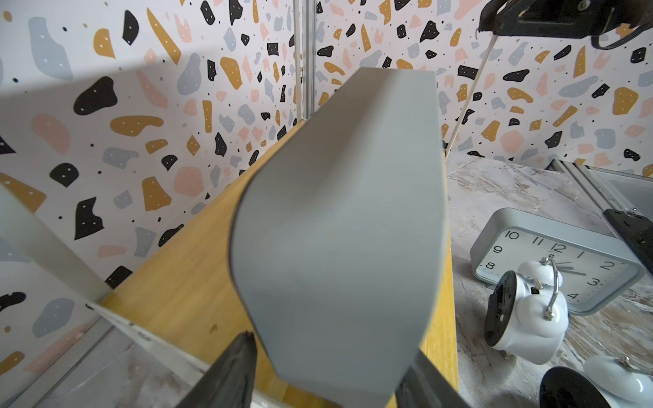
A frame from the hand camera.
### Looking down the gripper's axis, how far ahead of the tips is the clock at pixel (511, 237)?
approx. 18.6 cm

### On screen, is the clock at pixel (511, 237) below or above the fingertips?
above

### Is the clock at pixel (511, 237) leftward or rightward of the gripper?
right

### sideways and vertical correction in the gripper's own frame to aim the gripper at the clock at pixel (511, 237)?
24.3 cm to the right; 7.1 cm down

